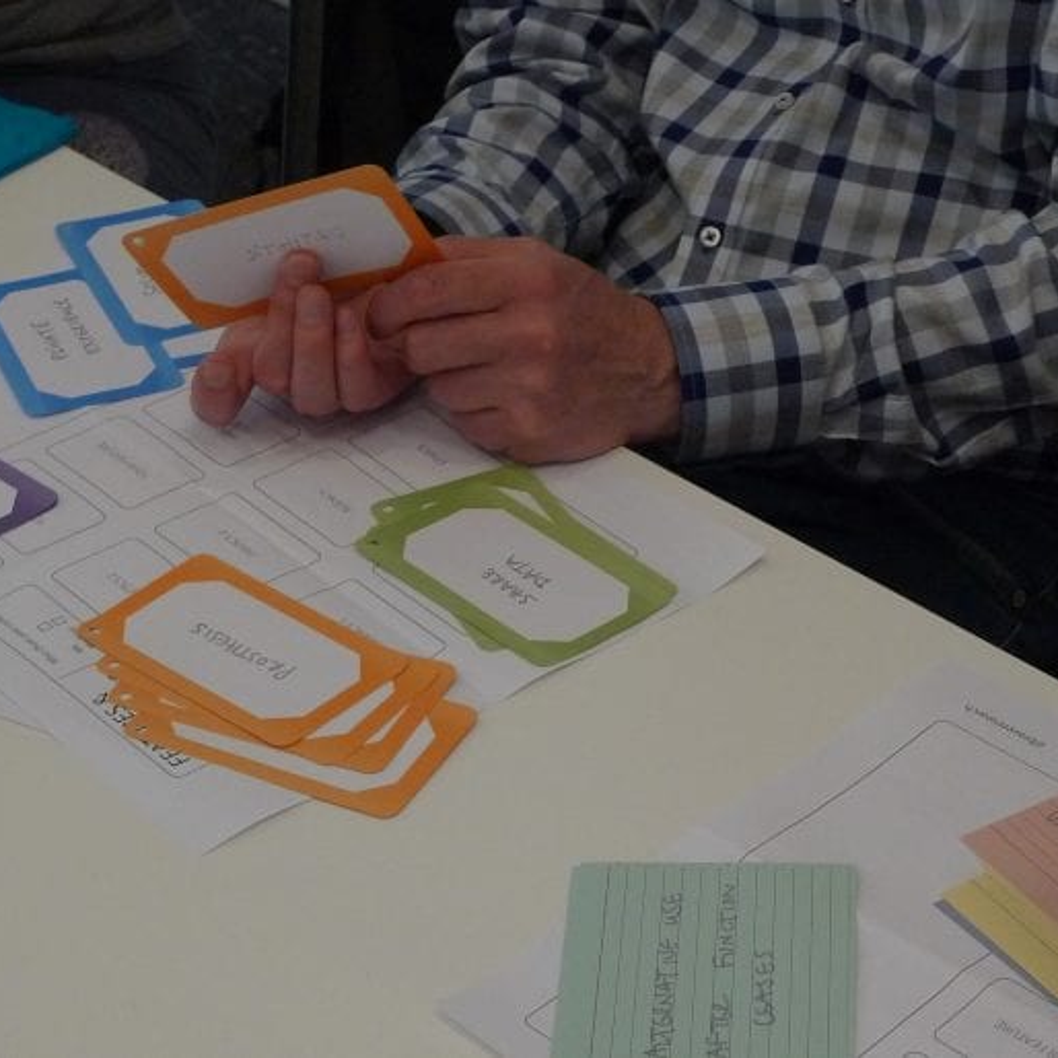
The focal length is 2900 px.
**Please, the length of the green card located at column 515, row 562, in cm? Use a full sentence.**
The true length of the green card located at column 515, row 562, not its pixel size, is 10.7 centimeters.

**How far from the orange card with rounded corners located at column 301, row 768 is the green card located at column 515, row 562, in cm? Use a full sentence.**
The green card located at column 515, row 562 and the orange card with rounded corners located at column 301, row 768 are 12.8 centimeters apart.

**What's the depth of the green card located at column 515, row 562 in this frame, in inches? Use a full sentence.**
From the viewpoint of this photo, the green card located at column 515, row 562 is 40.3 inches away.

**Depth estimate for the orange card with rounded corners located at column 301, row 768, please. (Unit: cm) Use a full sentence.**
The distance between the lens and the orange card with rounded corners located at column 301, row 768 is 93.3 centimeters.

